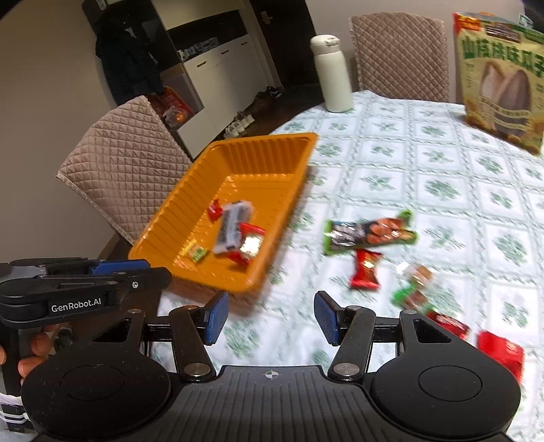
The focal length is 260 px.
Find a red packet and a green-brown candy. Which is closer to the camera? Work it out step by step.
Red packet: pixel (366, 269), depth ≈ 25.7 cm
Green-brown candy: pixel (415, 299), depth ≈ 21.7 cm
Comparison: 21.7 < 25.7
Answer: green-brown candy
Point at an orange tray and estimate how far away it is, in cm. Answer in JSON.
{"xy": [265, 153], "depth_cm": 41.7}
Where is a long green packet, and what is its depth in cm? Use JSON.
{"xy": [369, 231], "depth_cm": 27.6}
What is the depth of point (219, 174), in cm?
46.1
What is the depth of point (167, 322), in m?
0.084
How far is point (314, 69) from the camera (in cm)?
250.7
